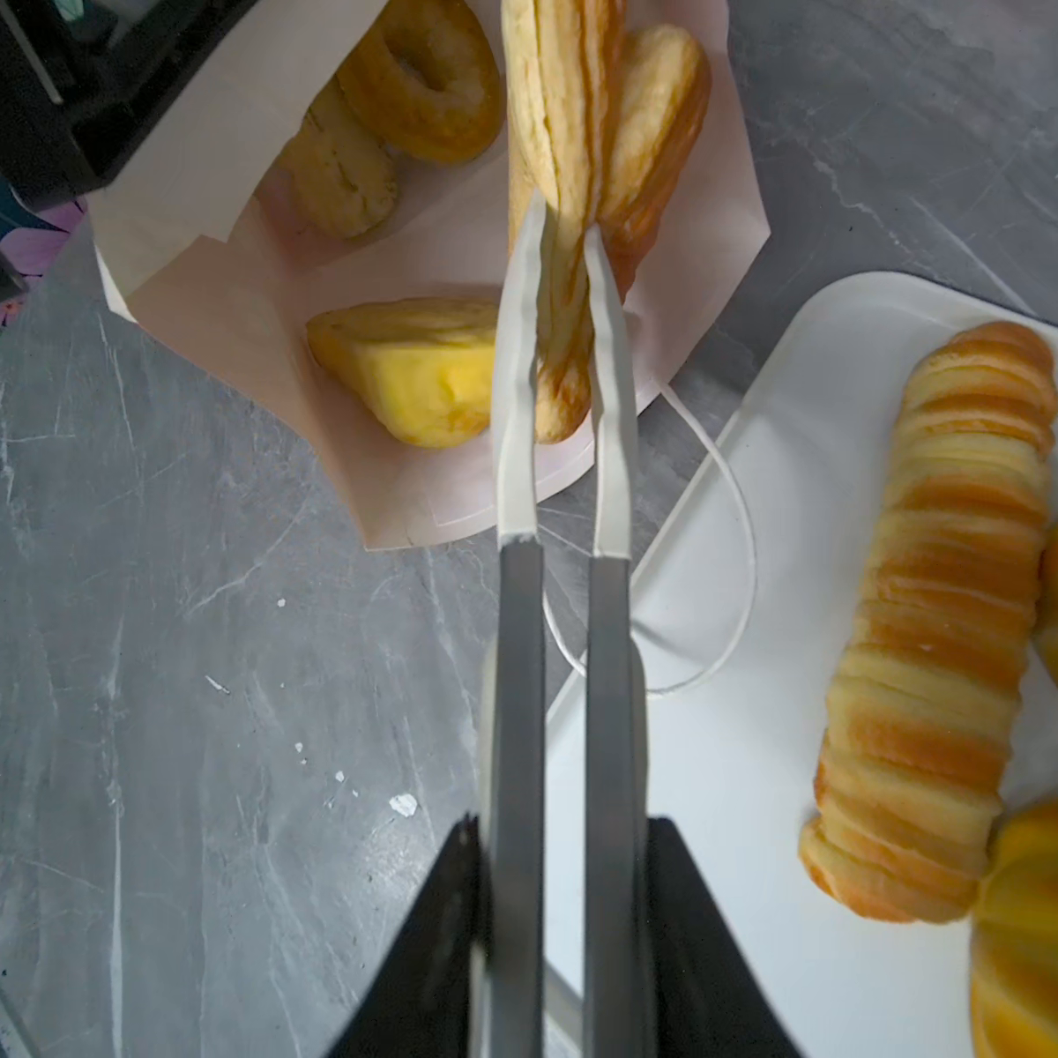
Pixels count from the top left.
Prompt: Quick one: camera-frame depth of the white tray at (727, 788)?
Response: about 0.226m

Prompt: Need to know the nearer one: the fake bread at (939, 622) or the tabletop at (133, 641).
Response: the fake bread

